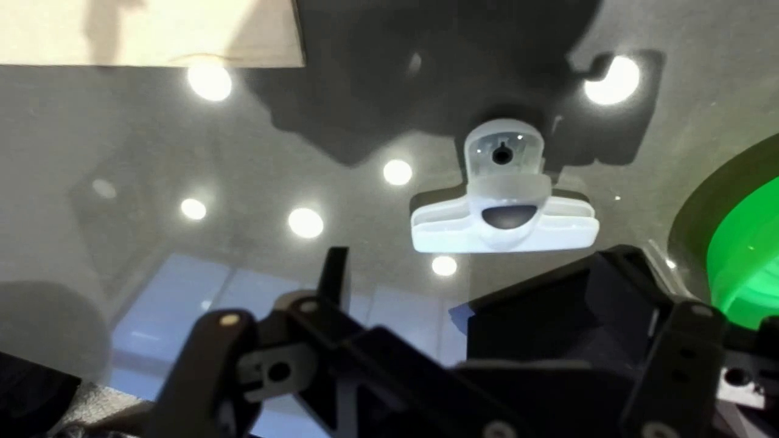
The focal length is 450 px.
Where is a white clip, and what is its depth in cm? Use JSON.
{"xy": [506, 192], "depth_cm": 17.3}
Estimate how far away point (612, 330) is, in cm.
14.7
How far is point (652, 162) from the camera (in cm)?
19.8
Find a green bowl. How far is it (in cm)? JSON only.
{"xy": [730, 256], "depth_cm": 18.5}
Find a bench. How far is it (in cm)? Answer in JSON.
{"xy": [366, 230], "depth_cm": 25.2}
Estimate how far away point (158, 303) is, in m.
0.338
